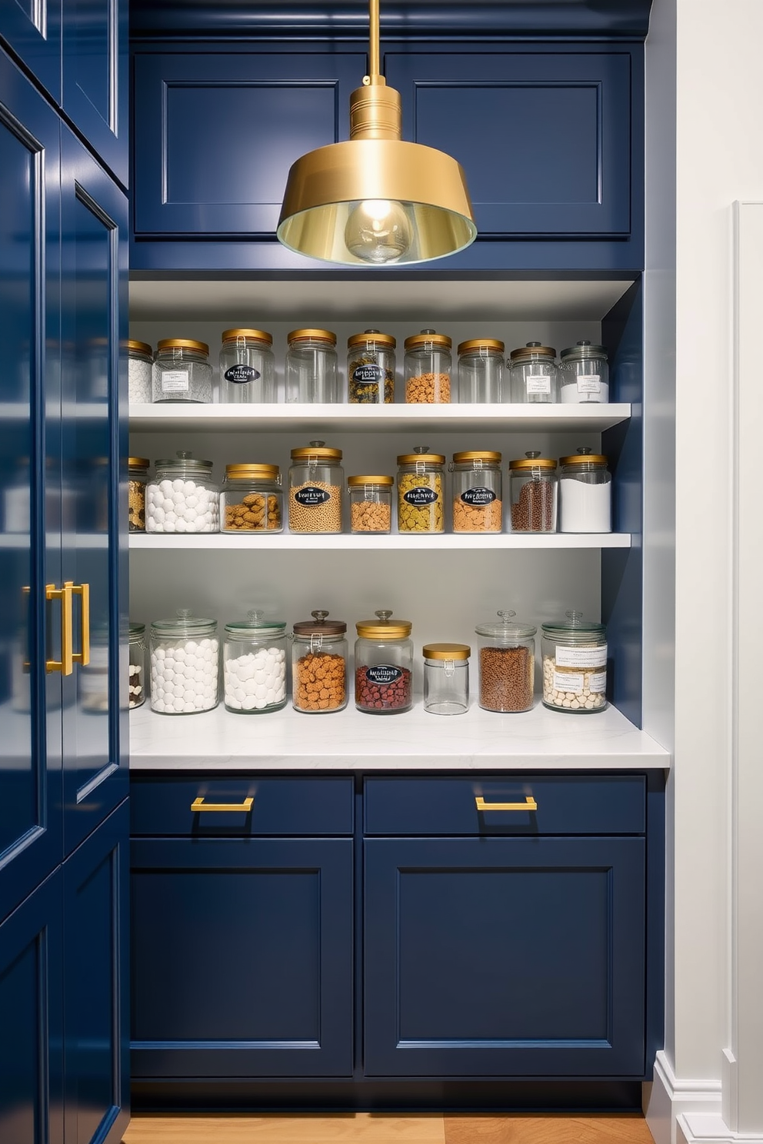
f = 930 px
Now find how far the glass canister with glass lid at <574, 665> is from the blue cabinet door panel at <506, 956>. In m, please. No need to be exact. Number only. -> 0.7
The navy drawer front at <507, 804> and the jar of white round candy at <184, 665>: distance in m? No need to be exact. Number only. -> 0.9
Between the surface at <684, 26> and the surface at <487, 322>, how far is it in m? No need to be exact. Number only. -> 0.8
How distant is the surface at <602, 517> from the surface at <388, 929> in m? No need to be exact. Number only. -> 1.1
How far is the glass canister with glass lid at <574, 665> from me, looking through this camera in m? No need to be exact. Number only. -> 2.3
I'd like the distance from the camera to the blue cabinet door panel at <506, 956>. In m, please. No need to be exact. Number only. -> 2.1
